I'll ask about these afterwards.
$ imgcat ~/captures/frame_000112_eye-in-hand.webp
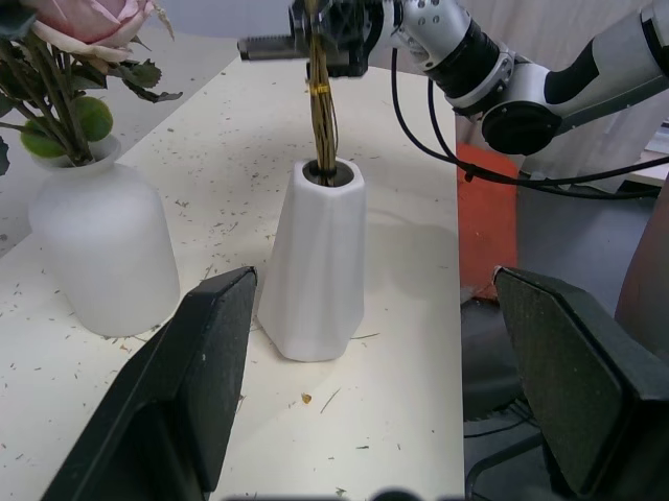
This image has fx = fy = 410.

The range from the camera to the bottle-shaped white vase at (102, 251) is 23.7cm.
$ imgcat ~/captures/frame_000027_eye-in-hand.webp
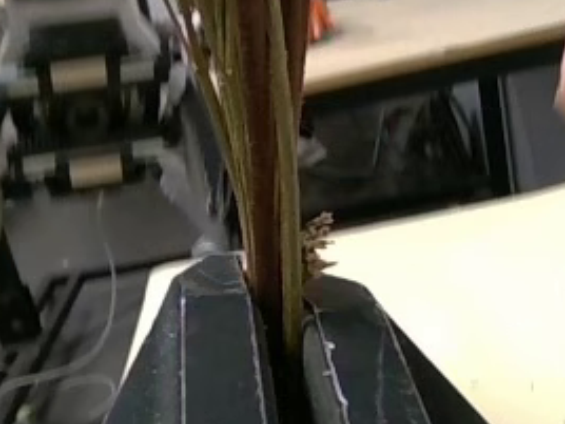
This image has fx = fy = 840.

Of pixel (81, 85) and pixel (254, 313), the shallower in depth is pixel (254, 313).
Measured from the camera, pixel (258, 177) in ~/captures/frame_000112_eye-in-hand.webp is 44.9cm away.
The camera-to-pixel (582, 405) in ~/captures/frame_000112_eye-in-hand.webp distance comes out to 6.9cm.
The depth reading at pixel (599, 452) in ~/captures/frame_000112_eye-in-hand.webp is 6.6cm.
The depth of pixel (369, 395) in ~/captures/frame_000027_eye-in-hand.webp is 6.8cm.
